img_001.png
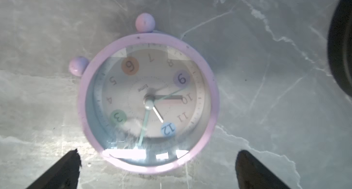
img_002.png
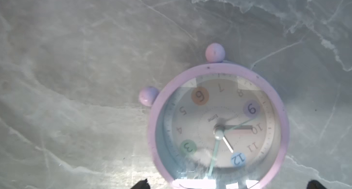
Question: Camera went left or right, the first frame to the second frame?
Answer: left

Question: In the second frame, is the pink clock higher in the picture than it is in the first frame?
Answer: no

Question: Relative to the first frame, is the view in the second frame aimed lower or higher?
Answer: higher

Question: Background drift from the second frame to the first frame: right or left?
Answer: left

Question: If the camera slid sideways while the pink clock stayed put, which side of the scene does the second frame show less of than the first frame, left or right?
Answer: right

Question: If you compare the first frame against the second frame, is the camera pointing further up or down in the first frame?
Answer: down

